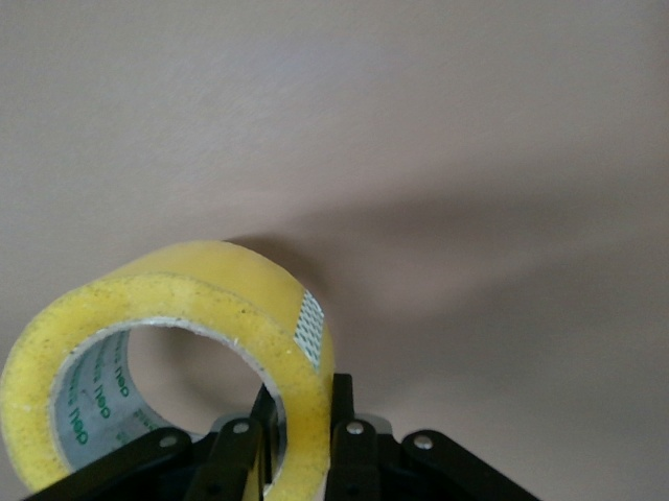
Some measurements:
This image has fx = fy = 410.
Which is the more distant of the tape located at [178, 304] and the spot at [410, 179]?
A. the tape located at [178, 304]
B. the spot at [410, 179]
B
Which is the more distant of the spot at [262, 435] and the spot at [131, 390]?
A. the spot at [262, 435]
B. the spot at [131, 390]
B
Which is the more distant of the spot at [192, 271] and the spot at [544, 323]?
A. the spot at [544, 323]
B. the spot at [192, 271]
A
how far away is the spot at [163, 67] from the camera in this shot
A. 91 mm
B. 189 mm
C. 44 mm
B
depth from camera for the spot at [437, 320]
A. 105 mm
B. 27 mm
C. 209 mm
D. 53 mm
C
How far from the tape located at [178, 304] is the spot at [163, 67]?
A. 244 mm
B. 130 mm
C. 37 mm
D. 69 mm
B
